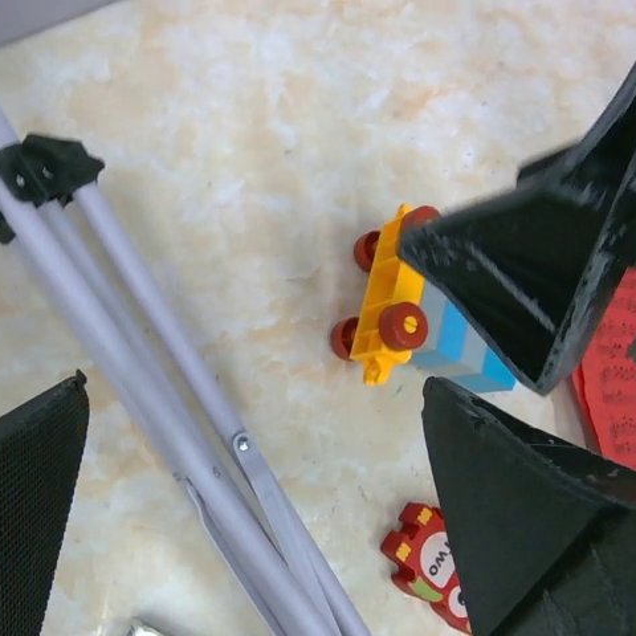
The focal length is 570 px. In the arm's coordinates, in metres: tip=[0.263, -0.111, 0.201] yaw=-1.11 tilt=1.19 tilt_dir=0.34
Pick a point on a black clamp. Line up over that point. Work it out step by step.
Black clamp: at (45, 166)
Going straight down, the gripper lands at: (178, 434)
Error right in the image ≈ -0.067 m
Error up in the image ≈ 0.109 m
Image right, in the arm's axes = (cos(yaw), sin(yaw)) = (cos(-1.11), sin(-1.11)) = (0.445, -0.896)
Image up, in the arm's axes = (-sin(yaw), cos(yaw)) = (0.896, 0.445)
Move = error right × image right + error up × image up = -0.067 × (0.445, -0.896) + 0.109 × (0.896, 0.445) = (0.068, 0.109) m
Goal = tip + move = (0.263, -0.111) + (0.068, 0.109) = (0.331, -0.002) m
Length of the move = √(0.068² + 0.109²) = 0.128 m
Lined up to begin with (within 0.02 m)? 0.128 ≥ 0.02, so no
